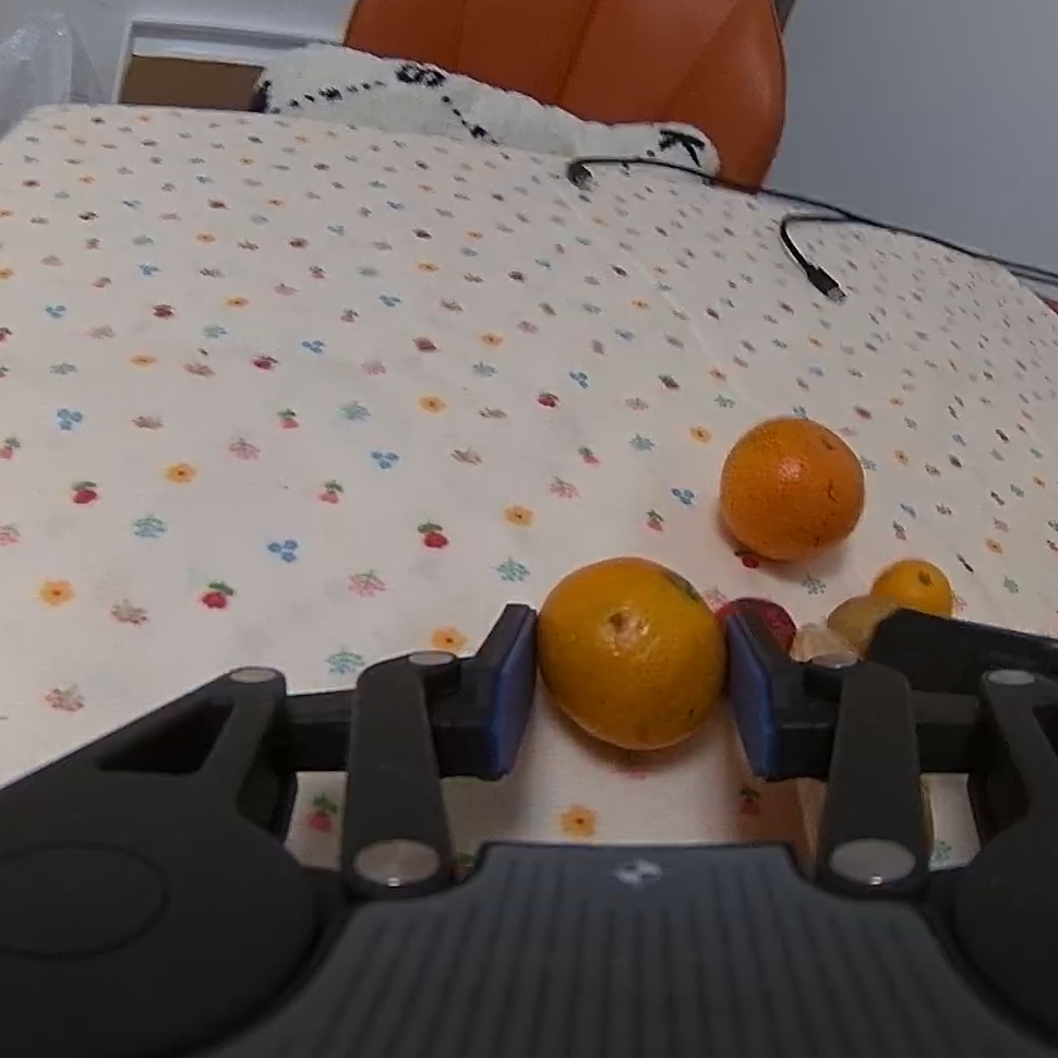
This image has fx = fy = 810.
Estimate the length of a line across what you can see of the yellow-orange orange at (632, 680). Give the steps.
True size ≈ 3.7 cm
Edges: (632, 557), (632, 752)
Apparent size = 752 - 557 = 195 px
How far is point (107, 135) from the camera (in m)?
0.314
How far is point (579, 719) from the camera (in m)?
0.145
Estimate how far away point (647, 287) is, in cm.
35.6
